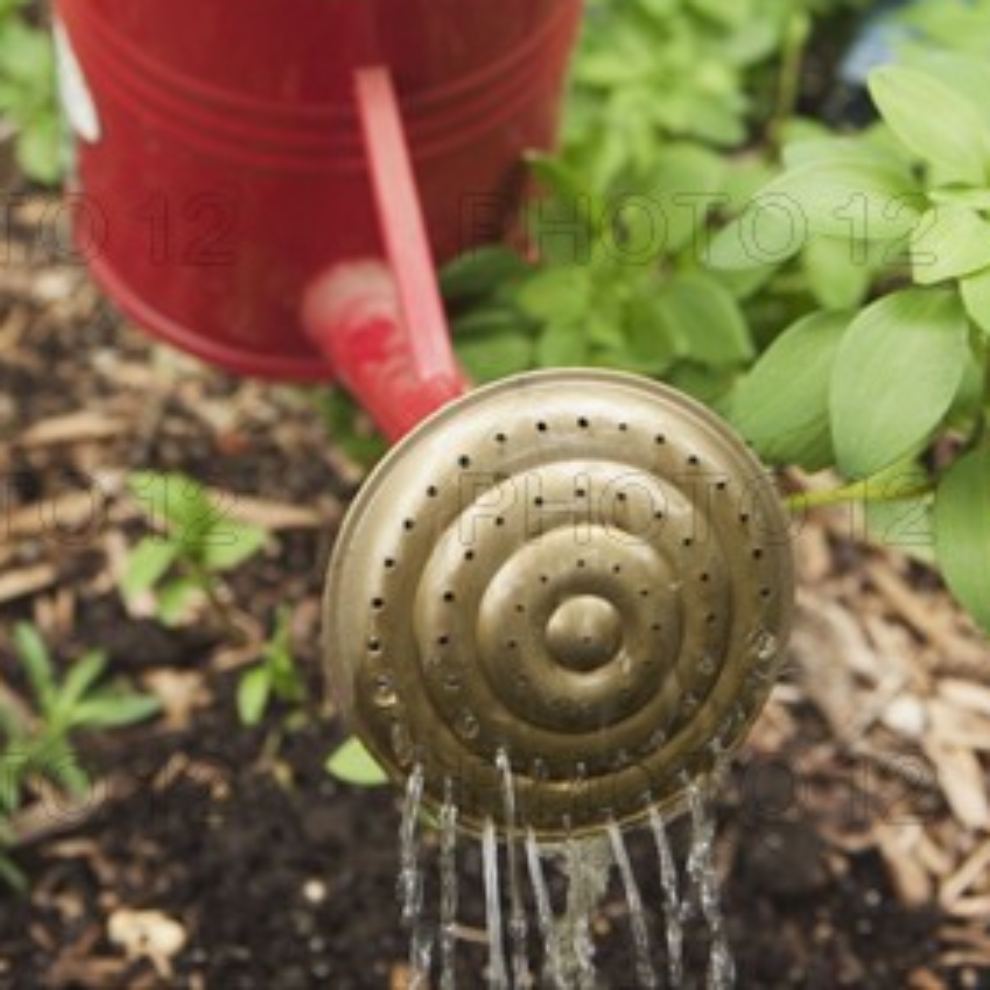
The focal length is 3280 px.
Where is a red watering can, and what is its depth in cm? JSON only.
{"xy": [386, 106], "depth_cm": 89.8}
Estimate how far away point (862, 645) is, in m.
1.05
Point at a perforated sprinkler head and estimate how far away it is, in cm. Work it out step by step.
Position in the image: (561, 599)
Opposite edges: (376, 757), (743, 446)
Apparent size = √((743 - 376)² + (757 - 446)²) = 481 px
True size ≈ 11.6 cm
Depth = focal length · true size / apparent size = 3280 · 11.6 / 481 = 79.1 cm
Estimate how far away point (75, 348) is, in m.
1.14
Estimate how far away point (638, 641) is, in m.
0.79
